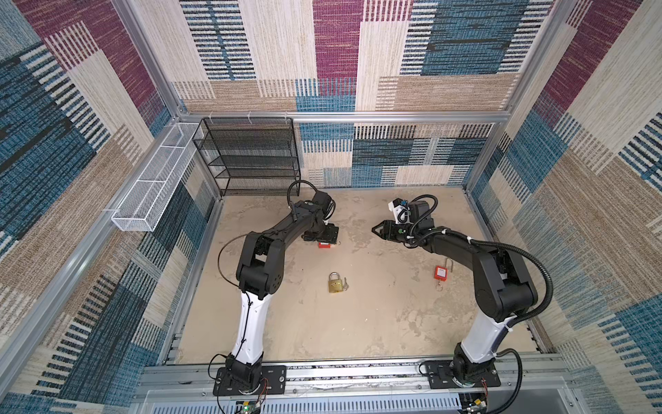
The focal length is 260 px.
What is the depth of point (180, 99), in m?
0.92
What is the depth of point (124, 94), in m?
0.72
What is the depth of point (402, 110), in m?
0.99
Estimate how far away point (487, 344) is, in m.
0.59
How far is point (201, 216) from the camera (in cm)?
112.9
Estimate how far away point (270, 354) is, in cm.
78.7
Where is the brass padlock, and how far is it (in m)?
(335, 286), 0.914 m
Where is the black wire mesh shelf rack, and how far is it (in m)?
(246, 156), 1.127 m
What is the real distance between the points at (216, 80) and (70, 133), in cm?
44.7
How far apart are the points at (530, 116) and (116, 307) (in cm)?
137.8
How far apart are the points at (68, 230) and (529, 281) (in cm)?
95.2
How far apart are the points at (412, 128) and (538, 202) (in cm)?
51.0
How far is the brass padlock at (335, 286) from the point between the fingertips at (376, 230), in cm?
24.9
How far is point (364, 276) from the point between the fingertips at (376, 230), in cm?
17.1
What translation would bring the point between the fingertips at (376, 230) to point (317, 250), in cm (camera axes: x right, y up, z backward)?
-22.1, -8.3, -6.7
